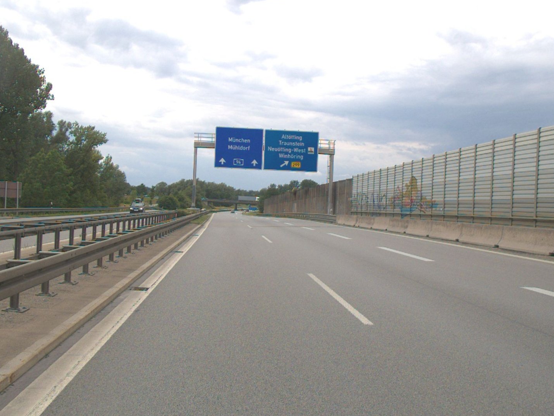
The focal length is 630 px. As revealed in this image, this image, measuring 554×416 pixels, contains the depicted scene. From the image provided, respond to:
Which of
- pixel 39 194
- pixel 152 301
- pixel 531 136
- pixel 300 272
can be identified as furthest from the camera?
pixel 39 194

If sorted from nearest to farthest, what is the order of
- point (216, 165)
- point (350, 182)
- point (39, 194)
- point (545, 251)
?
point (545, 251) → point (350, 182) → point (216, 165) → point (39, 194)

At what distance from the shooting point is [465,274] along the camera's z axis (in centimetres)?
1494

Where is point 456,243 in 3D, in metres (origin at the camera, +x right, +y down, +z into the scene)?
(7.74, 1.45, 27.51)

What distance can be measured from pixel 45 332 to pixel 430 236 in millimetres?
26555

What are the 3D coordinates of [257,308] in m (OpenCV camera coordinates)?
(-0.30, 1.45, 9.58)

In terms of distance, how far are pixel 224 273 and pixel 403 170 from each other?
97.4ft

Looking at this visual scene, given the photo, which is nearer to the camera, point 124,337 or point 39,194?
point 124,337

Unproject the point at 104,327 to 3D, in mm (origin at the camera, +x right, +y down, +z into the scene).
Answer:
(-2188, 1440, 7892)

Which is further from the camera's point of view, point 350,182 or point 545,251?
point 350,182

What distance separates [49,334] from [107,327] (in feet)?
3.51

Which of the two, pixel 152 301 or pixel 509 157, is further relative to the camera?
pixel 509 157

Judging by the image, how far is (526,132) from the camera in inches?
994

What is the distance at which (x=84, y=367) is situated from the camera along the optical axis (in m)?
5.88

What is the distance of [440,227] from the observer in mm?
30663

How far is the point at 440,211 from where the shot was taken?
3475 centimetres

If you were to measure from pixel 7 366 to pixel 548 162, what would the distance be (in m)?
22.0

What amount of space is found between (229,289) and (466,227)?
18.4 meters

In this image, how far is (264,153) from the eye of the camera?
68.6 m

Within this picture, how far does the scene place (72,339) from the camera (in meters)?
6.93

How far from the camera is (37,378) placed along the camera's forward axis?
5384 millimetres

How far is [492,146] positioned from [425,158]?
9359mm

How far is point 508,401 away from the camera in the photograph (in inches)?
203
